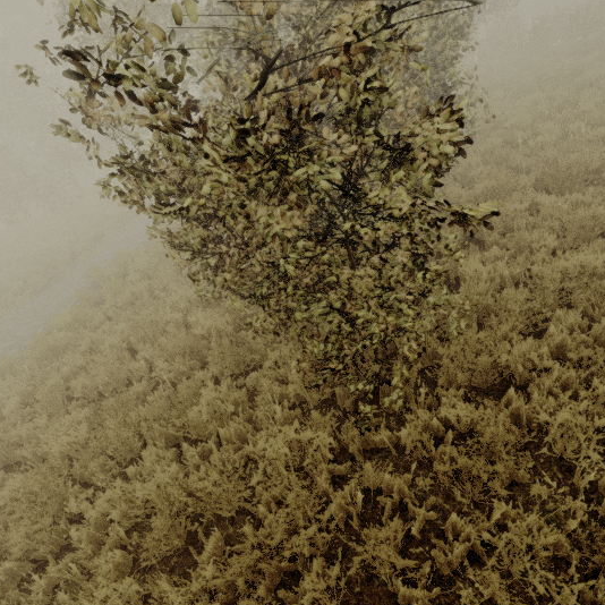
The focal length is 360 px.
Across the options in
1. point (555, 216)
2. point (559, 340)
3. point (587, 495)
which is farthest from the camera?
point (555, 216)

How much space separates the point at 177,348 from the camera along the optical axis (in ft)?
20.2

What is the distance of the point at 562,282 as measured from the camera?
193 inches

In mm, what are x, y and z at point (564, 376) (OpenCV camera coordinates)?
(2797, 798, 3702)

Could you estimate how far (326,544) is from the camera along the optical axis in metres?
3.40

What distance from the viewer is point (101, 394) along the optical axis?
6555mm

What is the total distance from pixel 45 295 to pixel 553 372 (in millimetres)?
13455

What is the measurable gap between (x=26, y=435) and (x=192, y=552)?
386cm

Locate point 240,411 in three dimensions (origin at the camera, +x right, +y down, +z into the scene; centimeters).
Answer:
(-81, 147, 478)

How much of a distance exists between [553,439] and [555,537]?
108cm

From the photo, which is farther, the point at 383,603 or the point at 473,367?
the point at 473,367

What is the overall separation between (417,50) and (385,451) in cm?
366

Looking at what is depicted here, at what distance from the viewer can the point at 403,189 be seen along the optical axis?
196 centimetres

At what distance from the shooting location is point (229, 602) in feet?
10.3

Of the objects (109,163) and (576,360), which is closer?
(109,163)

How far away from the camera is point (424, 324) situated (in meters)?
3.85

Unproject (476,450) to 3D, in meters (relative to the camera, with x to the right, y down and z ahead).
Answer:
(1.85, 1.58, 3.68)

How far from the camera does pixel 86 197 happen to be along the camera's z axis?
66.6 feet

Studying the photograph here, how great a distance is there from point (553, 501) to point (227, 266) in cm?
409

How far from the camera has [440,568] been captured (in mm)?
2868

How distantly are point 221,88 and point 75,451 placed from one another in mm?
5042

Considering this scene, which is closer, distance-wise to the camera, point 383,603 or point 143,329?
point 383,603

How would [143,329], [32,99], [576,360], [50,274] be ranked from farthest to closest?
[32,99]
[50,274]
[143,329]
[576,360]
